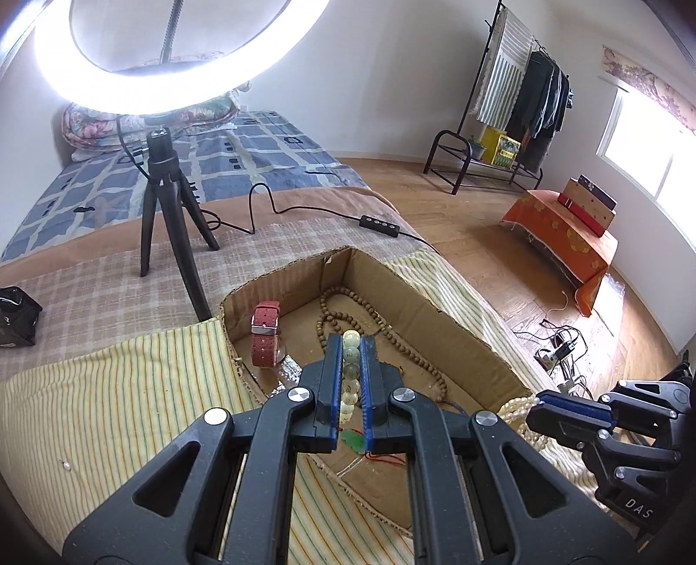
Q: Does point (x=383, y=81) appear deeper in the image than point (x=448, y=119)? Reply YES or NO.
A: NO
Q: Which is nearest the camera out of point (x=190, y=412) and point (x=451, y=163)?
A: point (x=190, y=412)
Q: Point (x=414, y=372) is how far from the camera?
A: 0.262 metres
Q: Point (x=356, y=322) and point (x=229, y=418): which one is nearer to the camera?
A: point (x=229, y=418)
